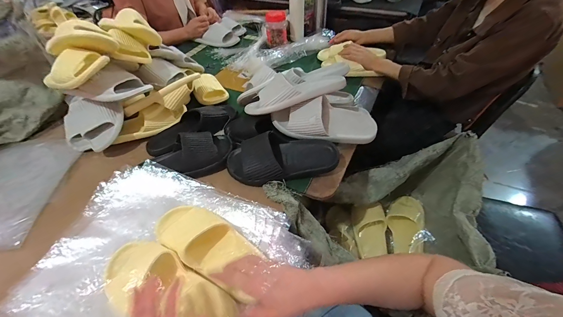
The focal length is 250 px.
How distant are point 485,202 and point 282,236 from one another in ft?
2.404

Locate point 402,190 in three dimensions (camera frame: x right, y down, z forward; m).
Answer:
(0.425, 0.113, 0.890)

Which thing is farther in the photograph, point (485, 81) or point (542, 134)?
point (542, 134)

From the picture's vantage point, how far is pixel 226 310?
0.414 metres

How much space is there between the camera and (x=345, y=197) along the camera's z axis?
30.10 inches

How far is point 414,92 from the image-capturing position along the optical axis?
2.686ft

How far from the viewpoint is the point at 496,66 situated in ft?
2.275

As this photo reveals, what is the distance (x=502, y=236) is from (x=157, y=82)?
113.7 centimetres

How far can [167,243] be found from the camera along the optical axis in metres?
0.473

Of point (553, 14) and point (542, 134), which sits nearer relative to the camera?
point (553, 14)

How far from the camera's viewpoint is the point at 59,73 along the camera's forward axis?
0.610 m

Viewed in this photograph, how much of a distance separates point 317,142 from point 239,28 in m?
0.968

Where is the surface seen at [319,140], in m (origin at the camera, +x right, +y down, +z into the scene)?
(0.096, -0.047, 0.647)

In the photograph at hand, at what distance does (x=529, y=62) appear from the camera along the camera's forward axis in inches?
26.29

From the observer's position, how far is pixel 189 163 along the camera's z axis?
25.15 inches

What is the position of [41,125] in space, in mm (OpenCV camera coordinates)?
(-763, -104, 808)

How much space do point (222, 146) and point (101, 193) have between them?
29.5 cm

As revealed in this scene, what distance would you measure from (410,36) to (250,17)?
0.798 metres

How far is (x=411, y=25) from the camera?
0.958 metres

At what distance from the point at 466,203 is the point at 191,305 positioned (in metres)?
0.673

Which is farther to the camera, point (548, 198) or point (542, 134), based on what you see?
point (542, 134)

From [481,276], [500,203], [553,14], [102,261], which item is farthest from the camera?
[500,203]

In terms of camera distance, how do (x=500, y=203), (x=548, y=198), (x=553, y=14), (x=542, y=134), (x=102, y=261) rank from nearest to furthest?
1. (x=102, y=261)
2. (x=553, y=14)
3. (x=500, y=203)
4. (x=548, y=198)
5. (x=542, y=134)
